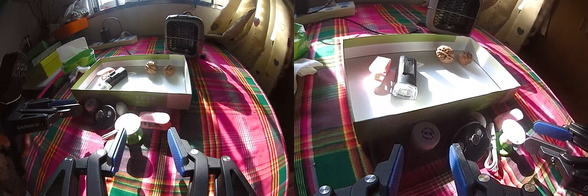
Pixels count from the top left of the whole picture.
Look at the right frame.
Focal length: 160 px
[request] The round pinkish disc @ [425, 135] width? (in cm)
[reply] 2.7 cm.
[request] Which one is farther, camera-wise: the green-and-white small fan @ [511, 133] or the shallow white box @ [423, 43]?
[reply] The shallow white box.
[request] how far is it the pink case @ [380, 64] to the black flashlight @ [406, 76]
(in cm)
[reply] 3.6 cm.
